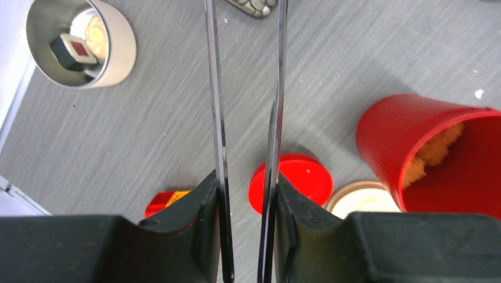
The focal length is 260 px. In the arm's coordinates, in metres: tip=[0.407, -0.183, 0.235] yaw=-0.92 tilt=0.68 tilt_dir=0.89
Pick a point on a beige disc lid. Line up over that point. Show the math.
Beige disc lid: at (364, 196)
Spot straight below the gripper: (277, 123)
Offset right in the image ~ 0.122 m
Offset up in the image ~ -0.097 m
Image right, in the arm's axes = (cos(yaw), sin(yaw)) = (cos(-0.92), sin(-0.92)) = (0.606, -0.796)
Image up, in the arm's axes = (-sin(yaw), cos(yaw)) = (0.796, 0.606)
Move = offset right * image right + offset up * image up = 0.122 * (0.606, -0.796) + (-0.097) * (0.796, 0.606) = (-0.003, -0.156) m
Goal = tip + move = (0.407, -0.183) + (-0.003, -0.156) = (0.404, -0.339) m
Distance to move = sqrt((-0.003)**2 + (-0.156)**2) = 0.156 m
Lined up to begin with (within 0.02 m)? 0.156 >= 0.02, so no
